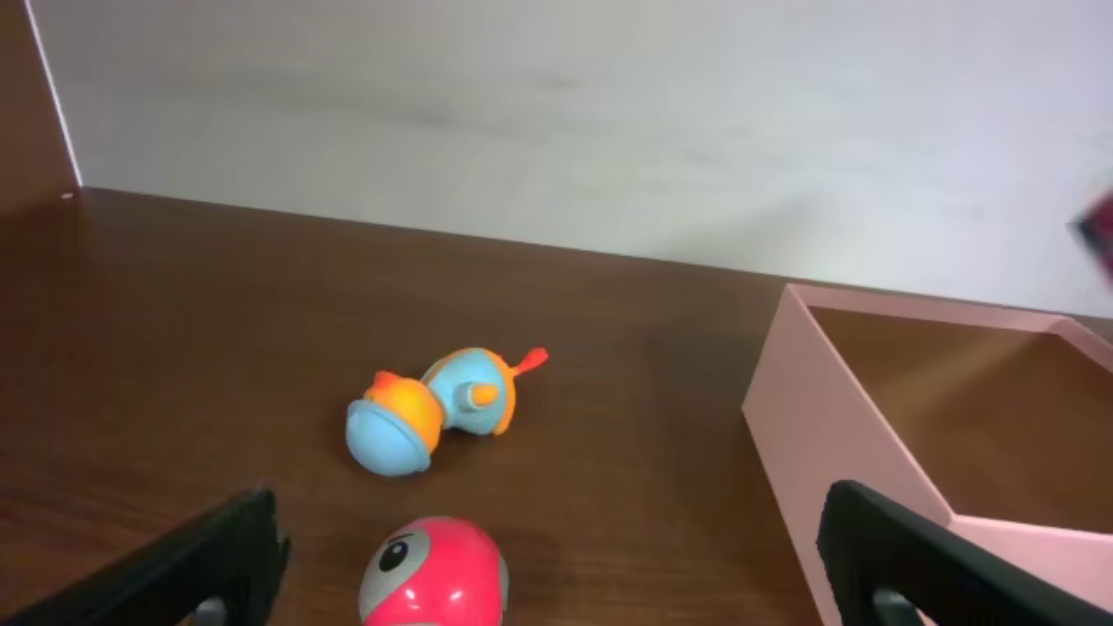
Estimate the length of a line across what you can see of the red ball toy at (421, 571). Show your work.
Actual span ~ 5.6 cm
Edges: (366, 571), (506, 571)
Span in pixels = 506 - 366 = 140 px
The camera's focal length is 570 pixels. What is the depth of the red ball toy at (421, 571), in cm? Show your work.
Distance from the camera = focal length * actual span / span in pixels = 570 * 5.6 / 140 = 22.8 cm
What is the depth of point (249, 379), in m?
0.379
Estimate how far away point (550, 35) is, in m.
0.530
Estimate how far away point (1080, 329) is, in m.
0.359
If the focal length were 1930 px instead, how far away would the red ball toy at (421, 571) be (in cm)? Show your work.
Distance from the camera = focal length * actual span / span in pixels = 1930 * 5.6 / 140 = 77.2 cm
